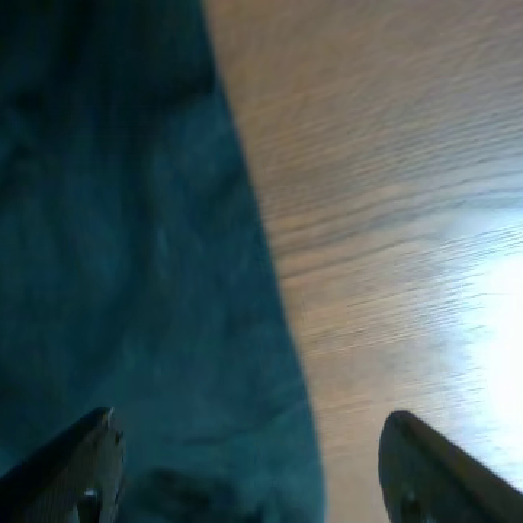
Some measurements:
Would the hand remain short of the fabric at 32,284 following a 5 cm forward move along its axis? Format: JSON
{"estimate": true}
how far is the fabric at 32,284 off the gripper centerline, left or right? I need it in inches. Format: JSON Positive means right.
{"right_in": -4}
